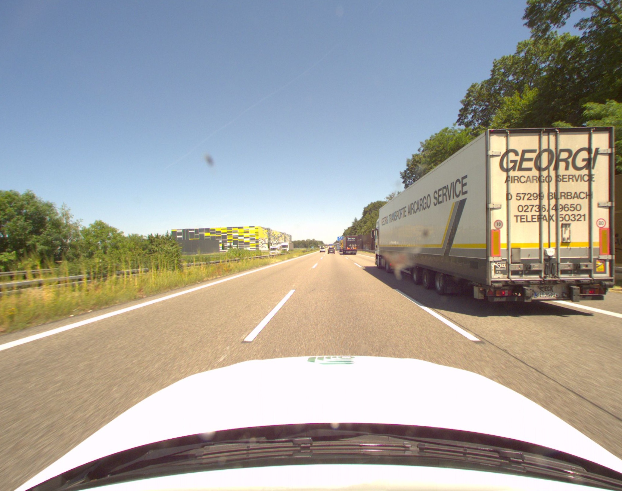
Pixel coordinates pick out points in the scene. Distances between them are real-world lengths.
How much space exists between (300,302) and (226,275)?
36.1 feet

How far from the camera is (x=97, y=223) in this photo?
145ft

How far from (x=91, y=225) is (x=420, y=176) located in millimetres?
48223

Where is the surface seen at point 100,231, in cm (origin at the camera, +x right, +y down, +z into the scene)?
(-2968, -194, 4328)

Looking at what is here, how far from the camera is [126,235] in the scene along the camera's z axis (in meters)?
55.7

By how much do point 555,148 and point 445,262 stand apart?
3928 mm

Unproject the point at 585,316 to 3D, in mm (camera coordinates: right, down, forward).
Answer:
(5644, 1438, 5655)

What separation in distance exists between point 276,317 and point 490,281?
4.53 m

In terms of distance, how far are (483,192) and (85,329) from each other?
8.52m

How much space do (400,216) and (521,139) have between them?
327 inches

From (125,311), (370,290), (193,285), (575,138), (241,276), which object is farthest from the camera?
(241,276)

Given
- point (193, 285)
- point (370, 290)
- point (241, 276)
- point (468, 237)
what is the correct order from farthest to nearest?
point (241, 276), point (193, 285), point (370, 290), point (468, 237)

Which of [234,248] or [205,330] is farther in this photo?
[234,248]

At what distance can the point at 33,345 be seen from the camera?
5088mm

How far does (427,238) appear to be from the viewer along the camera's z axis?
9.64 m

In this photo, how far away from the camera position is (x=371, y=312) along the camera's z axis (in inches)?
262

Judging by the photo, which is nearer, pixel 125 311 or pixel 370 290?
pixel 125 311

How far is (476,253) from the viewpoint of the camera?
252 inches

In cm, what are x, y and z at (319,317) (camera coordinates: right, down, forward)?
(22, 152, 620)

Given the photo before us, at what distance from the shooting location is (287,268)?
22.3 m

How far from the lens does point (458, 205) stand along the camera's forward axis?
729 centimetres

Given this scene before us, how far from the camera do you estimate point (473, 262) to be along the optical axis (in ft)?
21.2

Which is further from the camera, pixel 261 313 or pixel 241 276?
pixel 241 276
